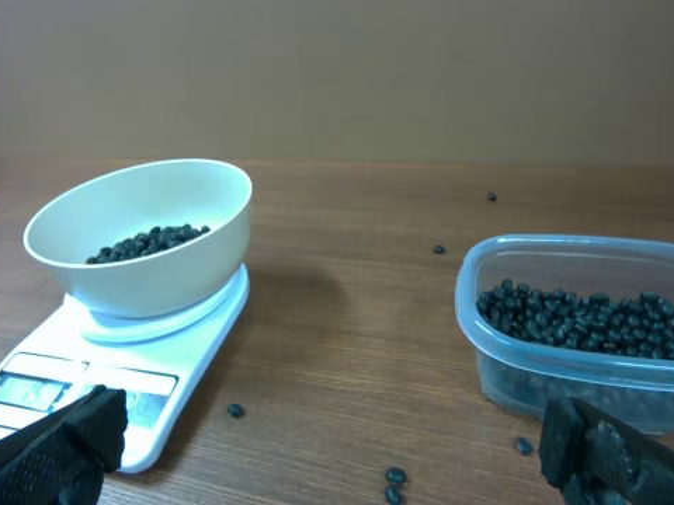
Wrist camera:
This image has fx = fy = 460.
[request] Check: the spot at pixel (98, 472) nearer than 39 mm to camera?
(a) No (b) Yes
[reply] (a)
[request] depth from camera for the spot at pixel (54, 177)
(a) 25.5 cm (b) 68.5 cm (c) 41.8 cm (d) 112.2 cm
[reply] (b)
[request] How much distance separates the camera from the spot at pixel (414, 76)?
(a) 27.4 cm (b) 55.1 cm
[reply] (b)
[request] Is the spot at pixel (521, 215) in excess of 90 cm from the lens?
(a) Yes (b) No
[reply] (b)
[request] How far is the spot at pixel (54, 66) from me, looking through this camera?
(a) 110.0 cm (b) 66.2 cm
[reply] (b)
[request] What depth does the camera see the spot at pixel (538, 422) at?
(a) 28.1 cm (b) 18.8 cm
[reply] (a)
